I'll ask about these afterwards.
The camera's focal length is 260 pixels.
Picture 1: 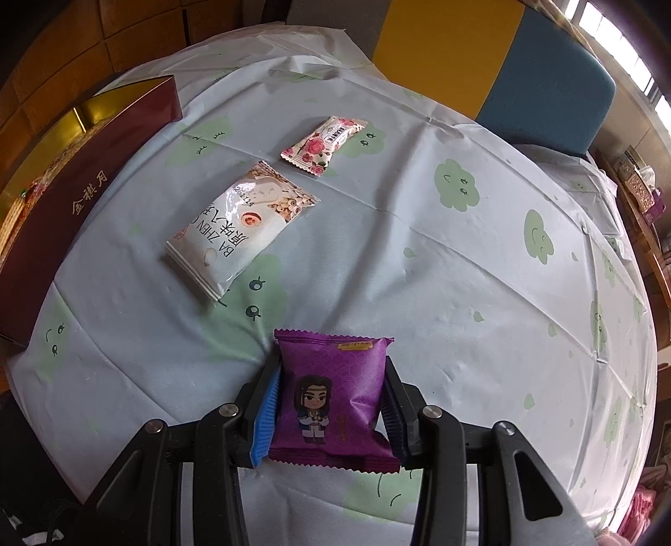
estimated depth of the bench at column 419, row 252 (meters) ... 0.154
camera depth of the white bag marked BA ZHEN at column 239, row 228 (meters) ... 0.129
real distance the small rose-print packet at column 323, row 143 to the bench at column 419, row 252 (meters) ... 0.104
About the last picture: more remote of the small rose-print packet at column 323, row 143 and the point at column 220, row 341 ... small rose-print packet at column 323, row 143
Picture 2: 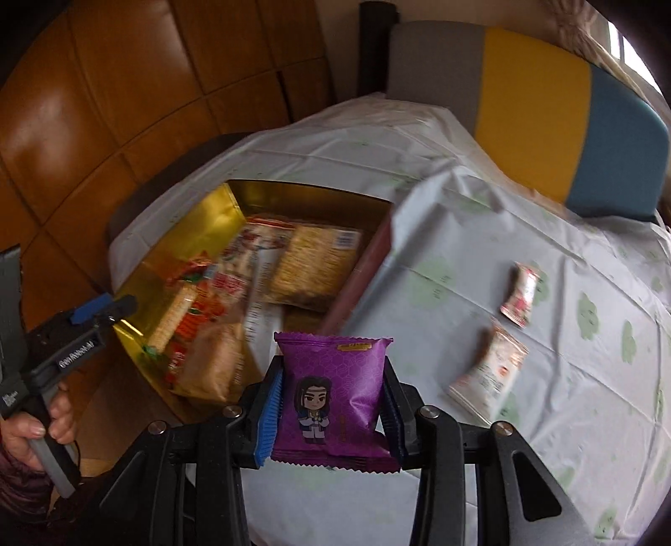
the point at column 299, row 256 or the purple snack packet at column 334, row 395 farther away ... point at column 299, row 256
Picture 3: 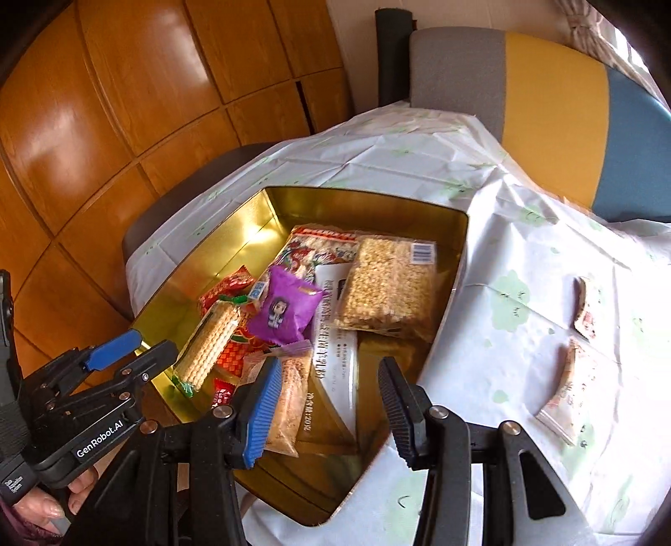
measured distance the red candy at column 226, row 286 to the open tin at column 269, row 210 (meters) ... 0.142
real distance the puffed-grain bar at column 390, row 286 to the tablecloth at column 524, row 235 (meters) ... 0.200
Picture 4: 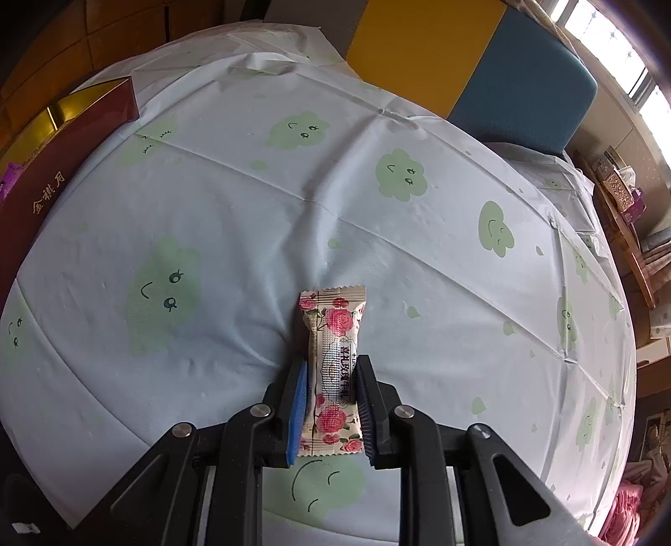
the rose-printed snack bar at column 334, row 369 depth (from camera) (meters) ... 0.111
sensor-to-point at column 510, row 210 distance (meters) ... 0.208
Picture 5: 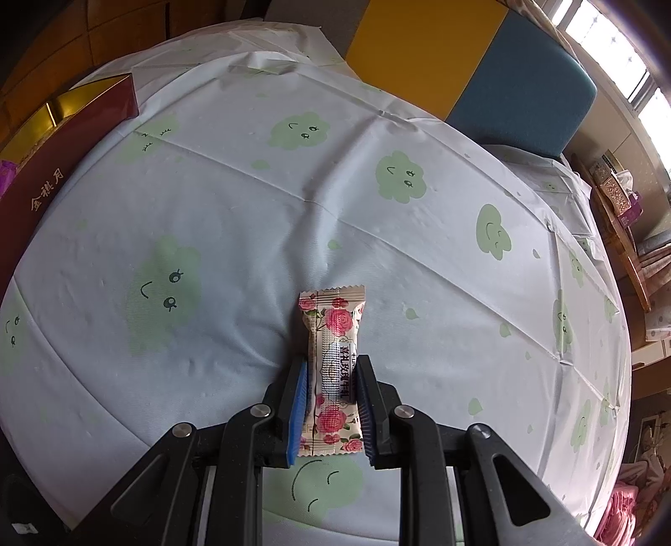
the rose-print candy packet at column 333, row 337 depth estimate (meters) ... 0.116
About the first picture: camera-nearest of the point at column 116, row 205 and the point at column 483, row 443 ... point at column 483, row 443
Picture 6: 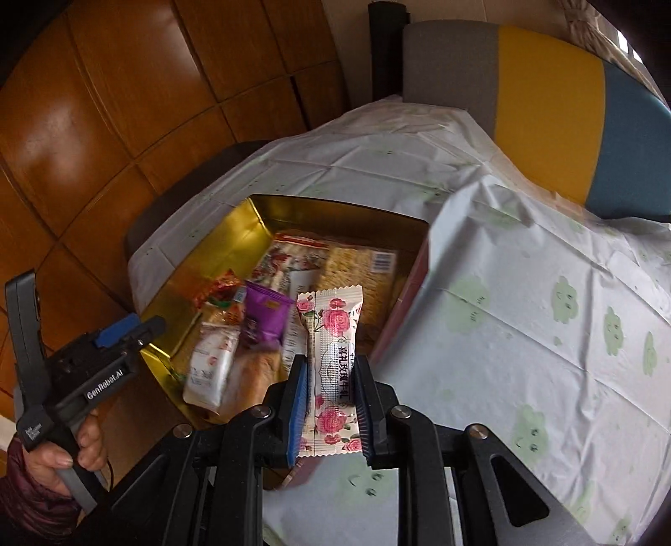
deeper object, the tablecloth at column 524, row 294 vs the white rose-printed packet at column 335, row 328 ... tablecloth
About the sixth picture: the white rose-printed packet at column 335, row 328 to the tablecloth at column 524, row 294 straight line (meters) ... 0.232
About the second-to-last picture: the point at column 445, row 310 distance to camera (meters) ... 0.152
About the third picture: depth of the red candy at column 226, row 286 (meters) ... 0.272
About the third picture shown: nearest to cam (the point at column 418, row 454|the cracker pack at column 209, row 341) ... point at column 418, row 454
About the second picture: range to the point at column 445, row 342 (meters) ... 0.211
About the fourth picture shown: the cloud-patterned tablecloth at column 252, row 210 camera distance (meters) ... 0.146
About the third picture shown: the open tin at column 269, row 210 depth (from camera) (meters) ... 0.355
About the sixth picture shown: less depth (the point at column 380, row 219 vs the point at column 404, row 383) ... point at column 404, row 383
